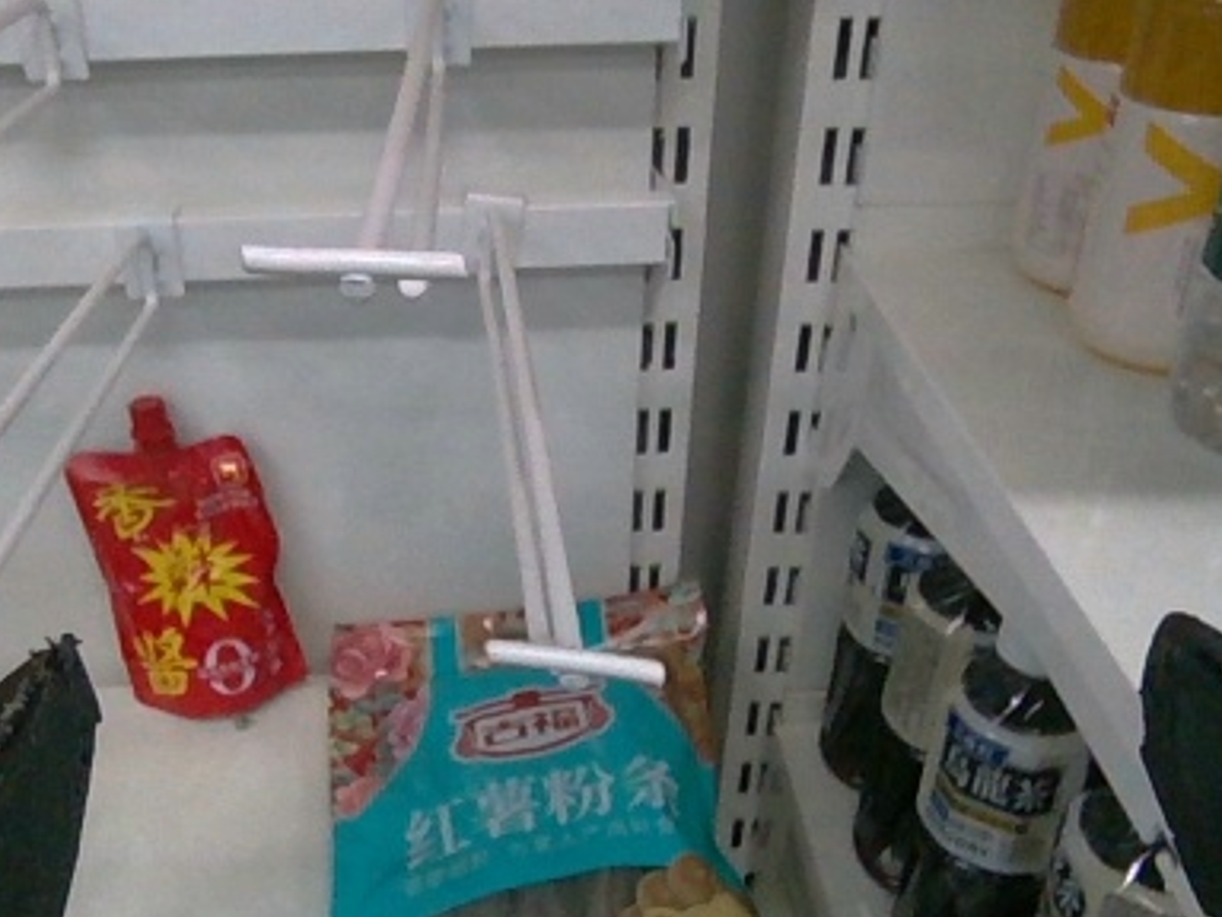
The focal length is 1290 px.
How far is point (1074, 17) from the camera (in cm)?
50.3
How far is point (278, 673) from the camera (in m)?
0.673
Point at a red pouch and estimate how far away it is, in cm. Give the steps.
Pixel: (179, 523)
Edges: (106, 581), (276, 527)
Size in pixels = sqrt((276 - 106)^2 + (581 - 527)^2) = 178 px
Actual size: about 9.0 cm
Distance = focal length * actual size / size in pixels = 1290 * 9.0 / 178 = 65.2 cm
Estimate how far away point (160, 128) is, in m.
0.543
